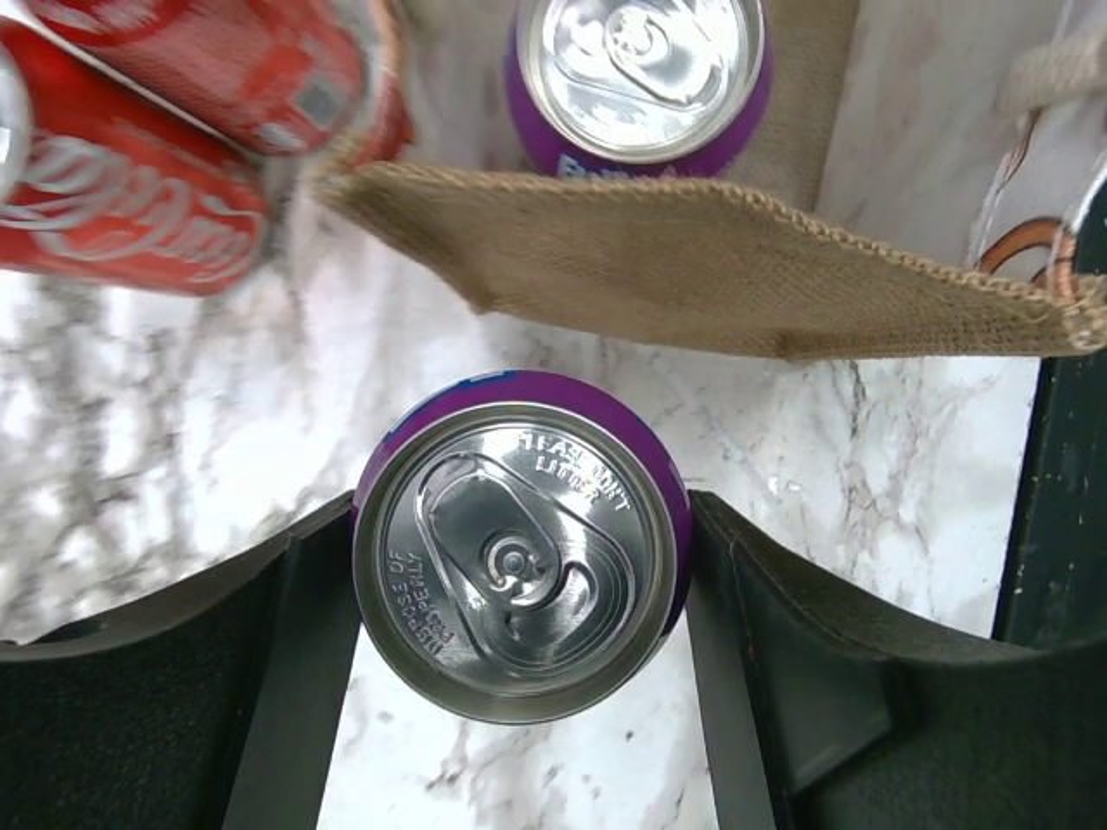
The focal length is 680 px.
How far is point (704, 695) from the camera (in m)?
0.125
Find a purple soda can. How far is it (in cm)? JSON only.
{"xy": [524, 519], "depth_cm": 11.2}
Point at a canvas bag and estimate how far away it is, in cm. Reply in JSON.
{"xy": [694, 263], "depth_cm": 15.5}
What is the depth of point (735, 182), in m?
0.256
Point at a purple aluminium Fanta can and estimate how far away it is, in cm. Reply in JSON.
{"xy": [625, 87], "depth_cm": 15.1}
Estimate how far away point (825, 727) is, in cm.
7.0
